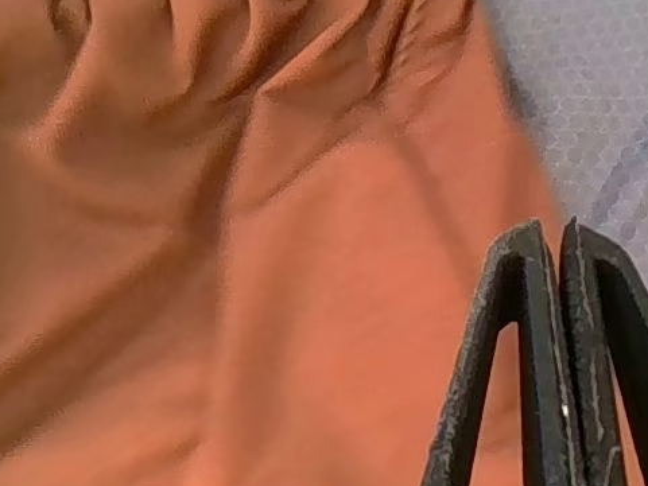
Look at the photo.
Question: Which of the point at (544,70) and the point at (116,426) is at the greater distance from the camera?
Answer: point at (544,70)

Question: Which of the point at (171,474) and the point at (557,174) is at the greater distance from the camera?
Answer: point at (557,174)

Question: Which of the point at (220,466) and the point at (200,225) is at the greater distance from the camera?
Answer: point at (200,225)

Question: Estimate the camera's range to the point at (315,284). Measure in centimeters. Number only.
Answer: 30.3

Question: The point at (544,70) is how far from the point at (557,174), in centimeters? Number only.
Answer: 4.8

